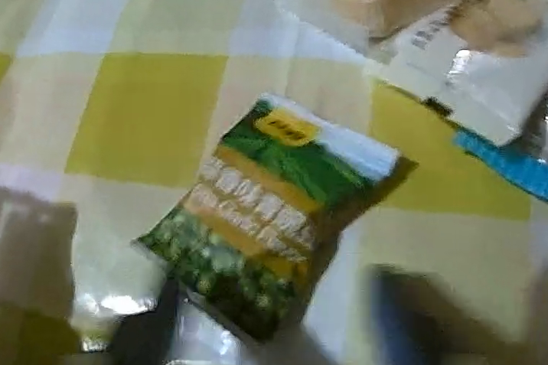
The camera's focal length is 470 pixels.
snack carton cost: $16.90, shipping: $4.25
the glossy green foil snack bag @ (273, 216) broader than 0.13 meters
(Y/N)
N

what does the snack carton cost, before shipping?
$16.90

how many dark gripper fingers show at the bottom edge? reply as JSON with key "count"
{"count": 2}

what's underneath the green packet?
a yellow and white checked cloth

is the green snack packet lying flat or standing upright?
It's lying flat.

